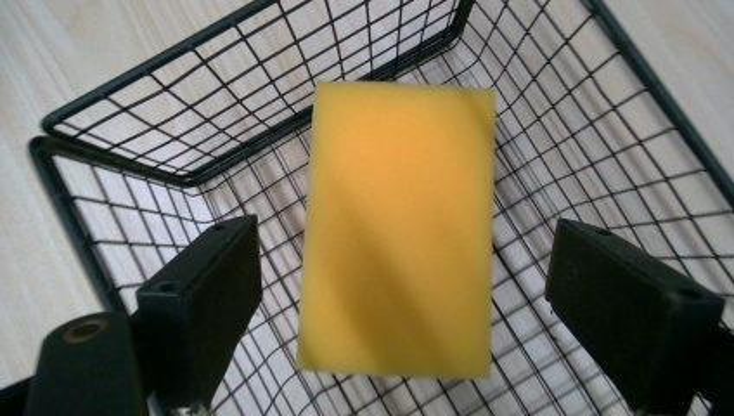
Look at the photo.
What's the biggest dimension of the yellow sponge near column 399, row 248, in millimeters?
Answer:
About 105 millimeters
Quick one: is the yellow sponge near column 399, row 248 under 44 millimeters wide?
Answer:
No
